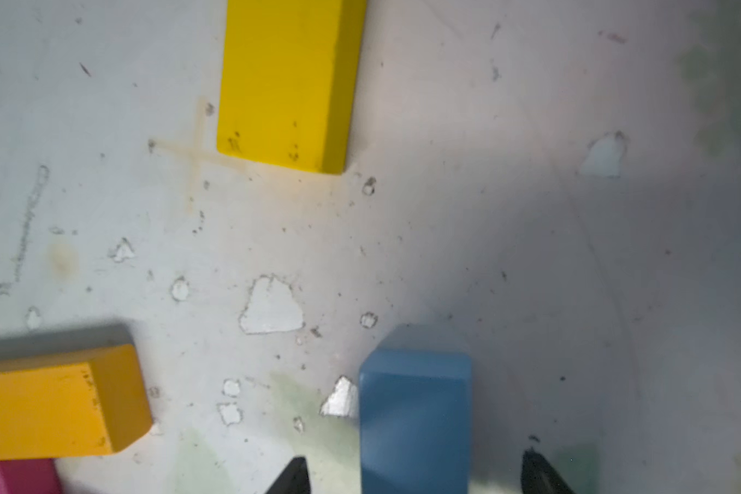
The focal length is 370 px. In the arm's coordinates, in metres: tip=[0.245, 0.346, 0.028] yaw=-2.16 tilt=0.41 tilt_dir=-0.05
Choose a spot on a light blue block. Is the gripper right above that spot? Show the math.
Light blue block: at (413, 418)
Where the gripper would land: (407, 464)
Offset right in the picture ≈ 0.001 m
Offset up in the picture ≈ 0.013 m
Picture right, in the arm's axes = (cos(yaw), sin(yaw)) = (cos(-2.16), sin(-2.16)) = (-0.556, -0.831)
Picture up, in the arm's axes = (-sin(yaw), cos(yaw)) = (0.831, -0.556)
Move = offset right · picture right + offset up · picture up = 0.001 · (-0.556, -0.831) + 0.013 · (0.831, -0.556) = (0.010, -0.008) m
Target = tip + move = (0.245, 0.346) + (0.010, -0.008) = (0.255, 0.338) m
Distance to move = √(0.010² + (-0.008)²) = 0.013 m
Lined up (within 0.02 m)? 0.013 < 0.02, so yes
